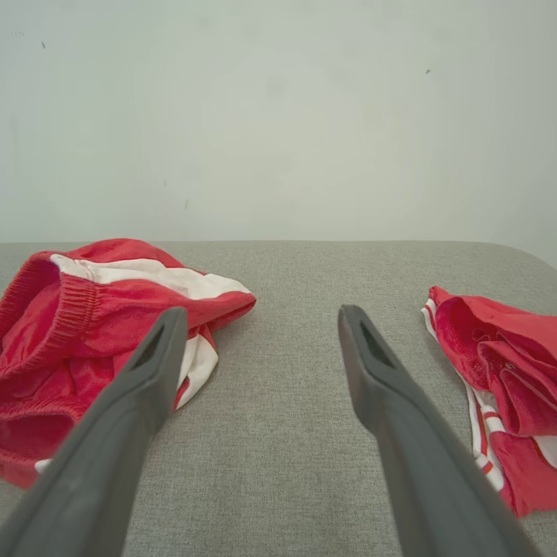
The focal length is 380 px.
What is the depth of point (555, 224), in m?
0.67
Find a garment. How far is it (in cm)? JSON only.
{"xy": [87, 296], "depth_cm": 20.3}
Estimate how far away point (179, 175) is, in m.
0.63
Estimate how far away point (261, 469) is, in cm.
21.3
